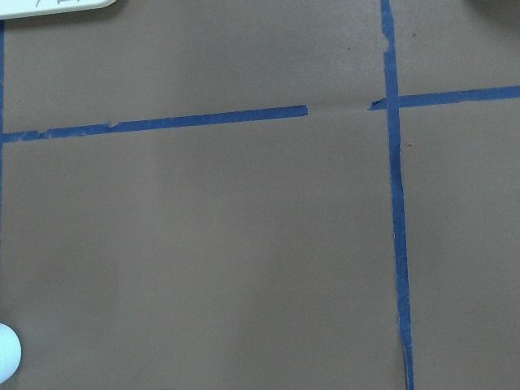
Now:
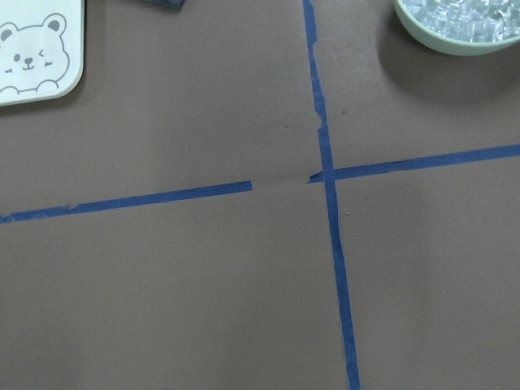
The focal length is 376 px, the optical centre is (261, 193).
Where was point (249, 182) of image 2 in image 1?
[304, 106]
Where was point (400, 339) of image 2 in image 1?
[457, 277]
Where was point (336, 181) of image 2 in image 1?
[401, 109]
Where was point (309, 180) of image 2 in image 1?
[371, 107]
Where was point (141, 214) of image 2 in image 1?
[187, 135]
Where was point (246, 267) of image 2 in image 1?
[296, 196]
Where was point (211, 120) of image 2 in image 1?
[267, 39]
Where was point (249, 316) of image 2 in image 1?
[296, 246]
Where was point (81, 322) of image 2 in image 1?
[119, 243]
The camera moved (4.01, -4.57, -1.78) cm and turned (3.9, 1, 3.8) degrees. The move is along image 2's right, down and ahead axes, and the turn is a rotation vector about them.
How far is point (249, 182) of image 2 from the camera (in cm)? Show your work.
Match in image 1: (304, 106)
Lens distortion: small
Corrected for the turn = (304, 106) rotated by (-3.9, -1, -3.8) degrees = (292, 130)
Parallax in y = 130 - 182 = -52 px
Pixels from centre = 130 - 193 = -63 px
Depth = (focal length * move down - pixels from centre * move ahead) / parallax = (376 * (-4.57) - (-63) * (-1.78)) / (-52) = (-1718.32 - 112.14) / (-52) = -1830.46 / (-52) = 35.2 cm
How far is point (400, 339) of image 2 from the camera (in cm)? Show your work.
Match in image 1: (457, 277)
Lens distortion: small
Corrected for the turn = (457, 277) rotated by (-3.9, -1, -3.8) degrees = (458, 290)
Parallax in x = 458 - 400 = 58 px
Pixels from centre = 458 - 261 = 197 px
Depth = (focal length * move right - pixels from centre * move ahead) / parallax = (376 * 4.01 - 197 * (-1.78)) / 58 = (1507.76 - (-350.66)) / 58 = 1858.42 / 58 = 32.0 cm
